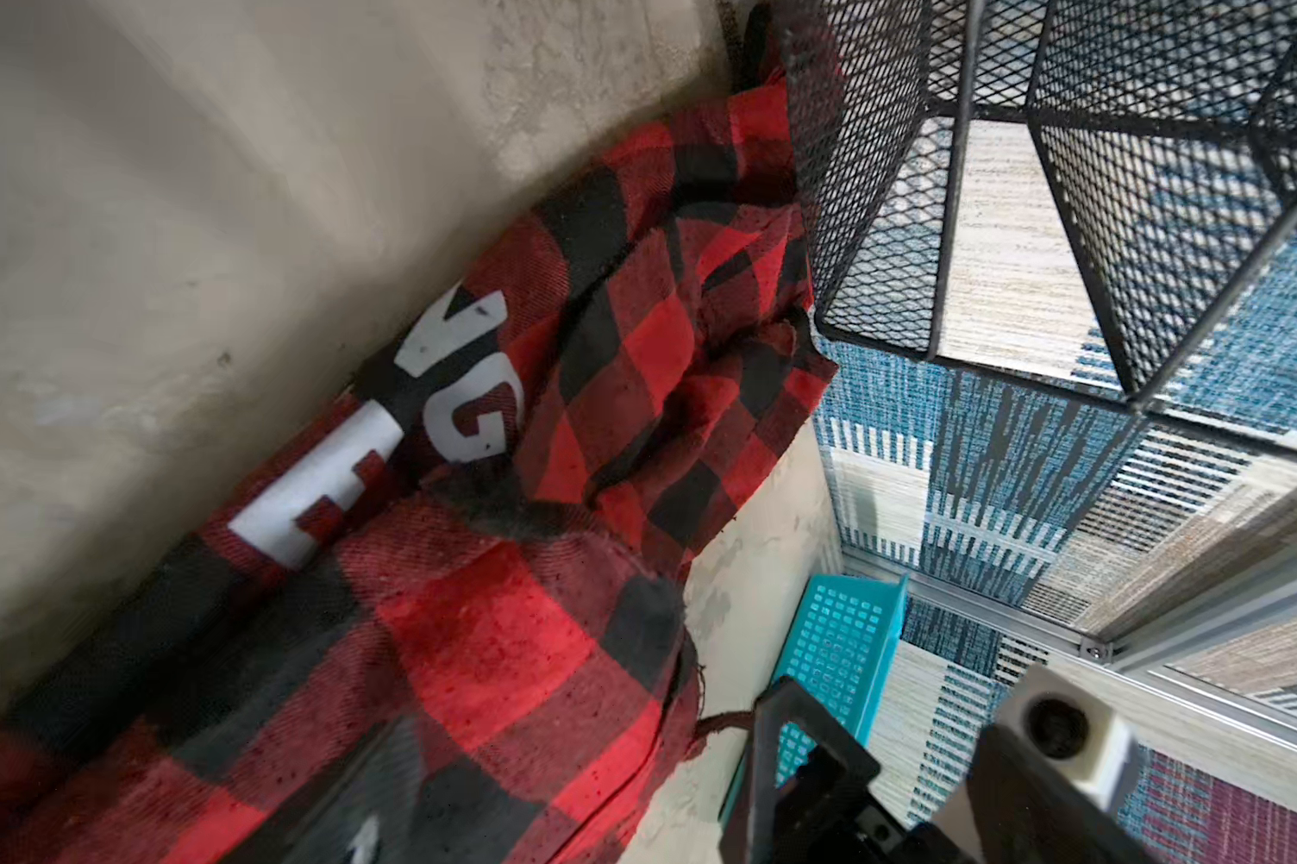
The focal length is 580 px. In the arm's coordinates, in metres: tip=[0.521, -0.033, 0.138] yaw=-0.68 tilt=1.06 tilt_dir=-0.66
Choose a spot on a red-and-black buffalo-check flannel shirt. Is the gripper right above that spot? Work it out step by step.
Red-and-black buffalo-check flannel shirt: at (440, 568)
Spot straight below the gripper: (387, 595)
Gap right in the image ≈ 0.010 m
Gap up in the image ≈ 0.003 m
Image right, in the arm's axes = (cos(yaw), sin(yaw)) = (cos(-0.68), sin(-0.68)) = (0.778, -0.629)
Image up, in the arm's axes = (-sin(yaw), cos(yaw)) = (0.629, 0.778)
Move = gap right × image right + gap up × image up = 0.010 × (0.778, -0.629) + 0.003 × (0.629, 0.778) = (0.010, -0.004) m
Goal = tip + move = (0.521, -0.033) + (0.010, -0.004) = (0.531, -0.037) m
Length of the move = √(0.010² + (-0.004)²) = 0.011 m
Lined up (within 0.02 m)? 0.011 < 0.02, so yes
